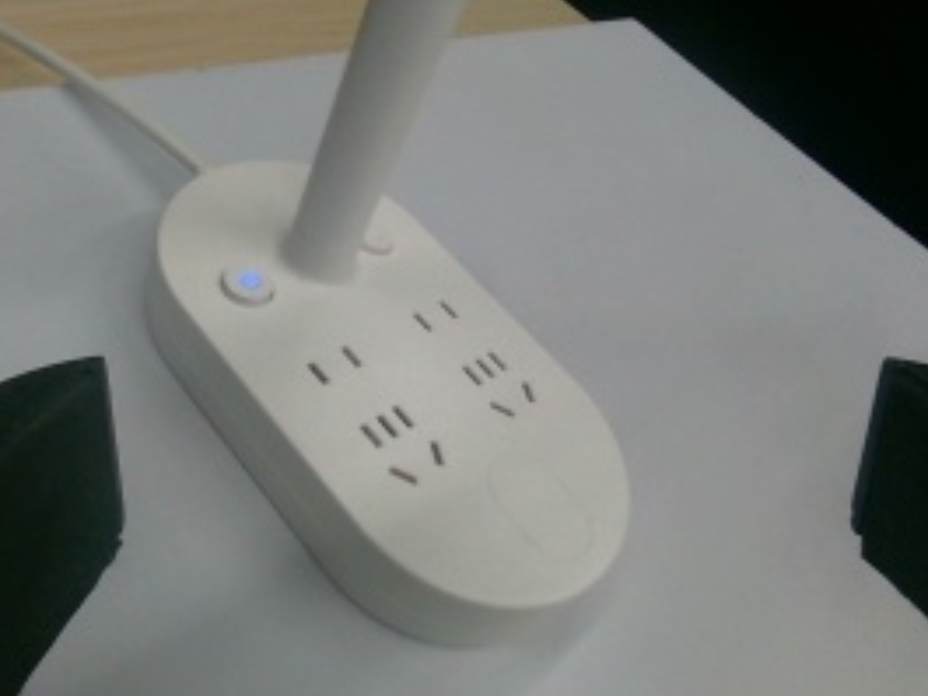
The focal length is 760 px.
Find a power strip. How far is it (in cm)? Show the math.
Position in the image: (425, 445)
Opposite edges: (174, 200), (570, 595)
Apparent size = sqrt((570 - 174)^2 + (595 - 200)^2) = 559 px
True size: about 16.7 cm
Distance = focal length * true size / apparent size = 760 * 16.7 / 559 = 22.7 cm
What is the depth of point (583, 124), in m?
0.445
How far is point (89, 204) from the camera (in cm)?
26.7
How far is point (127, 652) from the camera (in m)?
0.183
